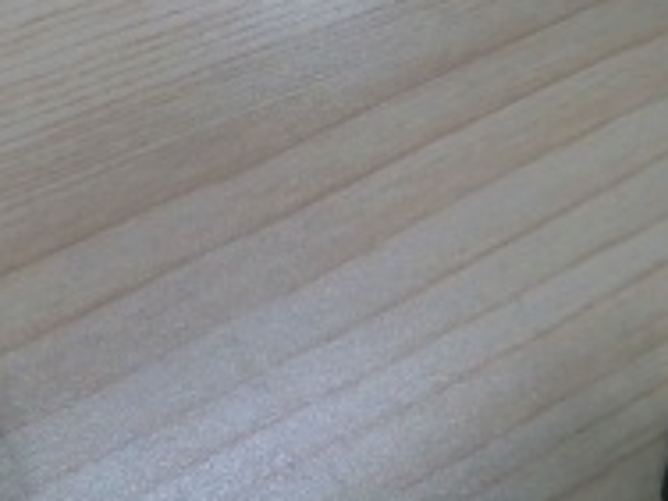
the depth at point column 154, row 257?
0.118 meters
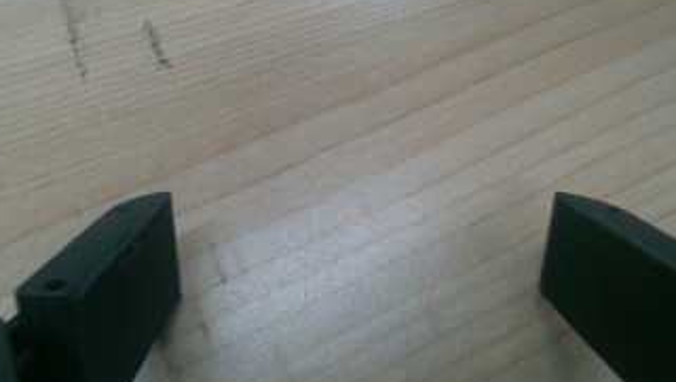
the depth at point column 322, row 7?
0.146 meters
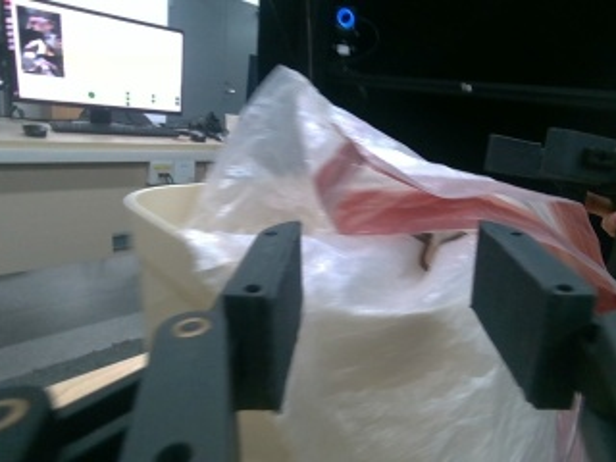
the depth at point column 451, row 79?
1.268 meters
